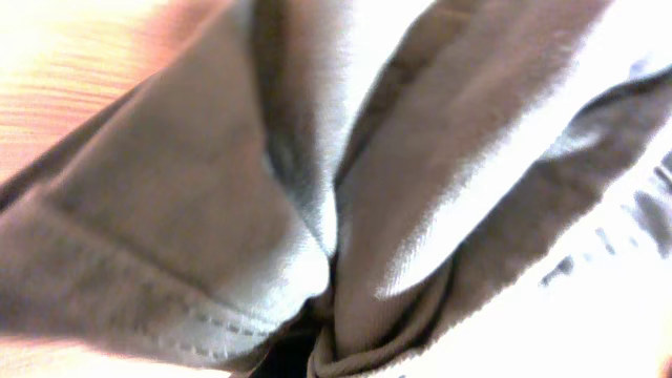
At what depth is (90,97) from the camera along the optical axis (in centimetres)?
15.9

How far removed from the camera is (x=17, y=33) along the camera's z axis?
14.7 centimetres

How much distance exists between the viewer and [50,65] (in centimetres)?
15.2

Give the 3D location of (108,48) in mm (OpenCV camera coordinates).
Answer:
(-107, -66, 157)

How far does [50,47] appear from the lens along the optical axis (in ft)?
0.49

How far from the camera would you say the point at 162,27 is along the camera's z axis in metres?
0.16

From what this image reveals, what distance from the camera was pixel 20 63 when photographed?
0.15m

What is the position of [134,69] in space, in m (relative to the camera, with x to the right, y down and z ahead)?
(-0.097, -0.058, 0.162)

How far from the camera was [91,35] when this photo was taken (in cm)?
15.4

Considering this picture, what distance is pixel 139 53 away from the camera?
0.16 m

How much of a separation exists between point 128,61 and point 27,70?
0.04m

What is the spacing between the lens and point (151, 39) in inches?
6.35

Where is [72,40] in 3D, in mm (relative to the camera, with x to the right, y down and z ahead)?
(-120, -68, 153)
